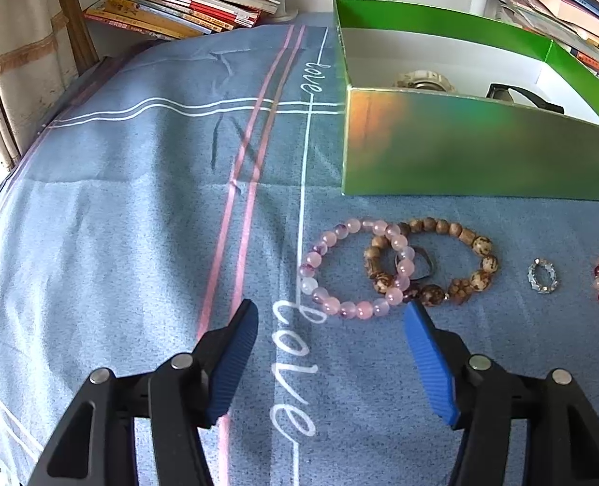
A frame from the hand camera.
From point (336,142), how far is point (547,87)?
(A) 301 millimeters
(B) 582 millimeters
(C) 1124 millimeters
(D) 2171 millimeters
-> (A) 301 millimeters
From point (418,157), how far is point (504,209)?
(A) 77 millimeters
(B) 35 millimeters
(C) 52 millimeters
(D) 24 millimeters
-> (A) 77 millimeters
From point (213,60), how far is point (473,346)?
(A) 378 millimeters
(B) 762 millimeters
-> (A) 378 millimeters
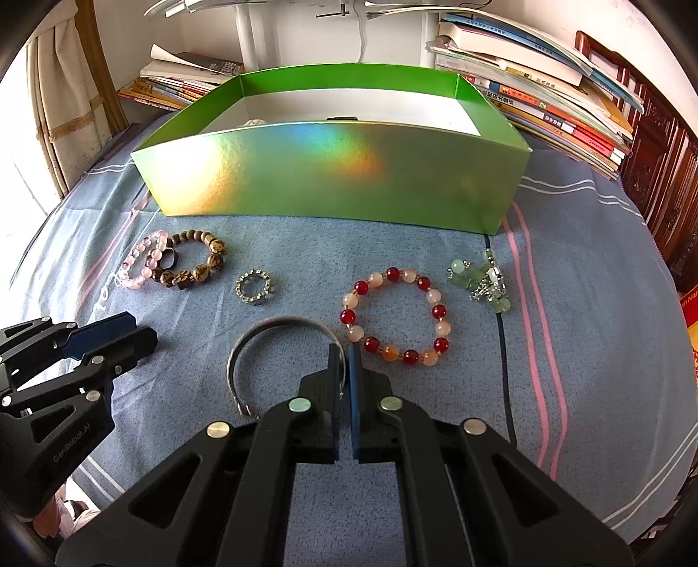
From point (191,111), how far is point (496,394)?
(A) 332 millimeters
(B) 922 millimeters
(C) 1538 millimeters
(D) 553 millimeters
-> (A) 332 millimeters
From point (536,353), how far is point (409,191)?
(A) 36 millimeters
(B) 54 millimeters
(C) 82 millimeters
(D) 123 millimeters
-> (D) 123 millimeters
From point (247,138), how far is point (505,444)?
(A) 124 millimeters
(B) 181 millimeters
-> (B) 181 millimeters
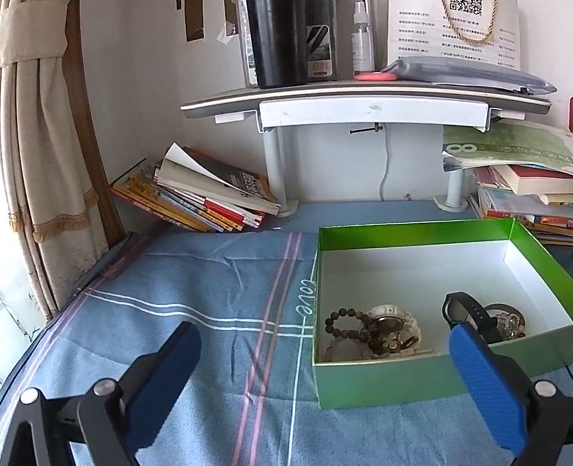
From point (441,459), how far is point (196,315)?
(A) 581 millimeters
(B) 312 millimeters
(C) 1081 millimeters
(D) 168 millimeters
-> (B) 312 millimeters
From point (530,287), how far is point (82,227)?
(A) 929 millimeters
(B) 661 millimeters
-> (B) 661 millimeters
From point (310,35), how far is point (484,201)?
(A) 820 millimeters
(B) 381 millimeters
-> (B) 381 millimeters
